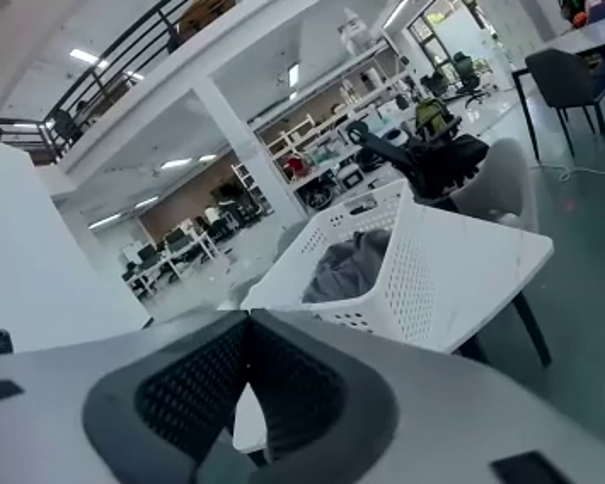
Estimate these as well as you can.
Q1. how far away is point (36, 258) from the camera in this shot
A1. 34.4 in.

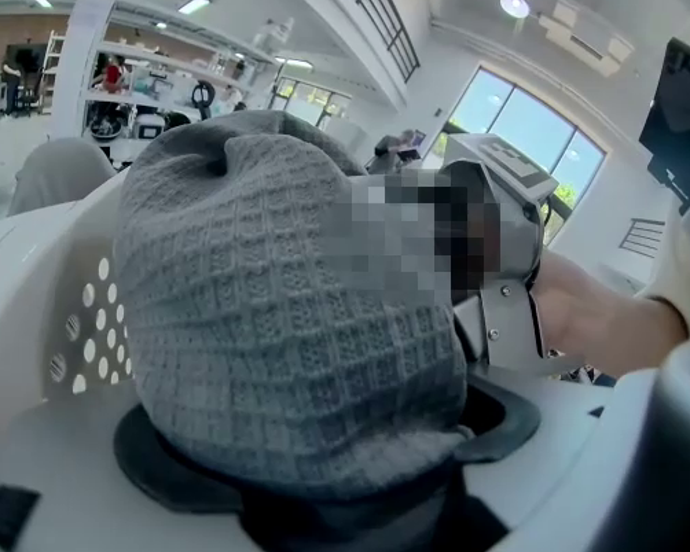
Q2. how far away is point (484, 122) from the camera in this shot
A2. 134.6 in.

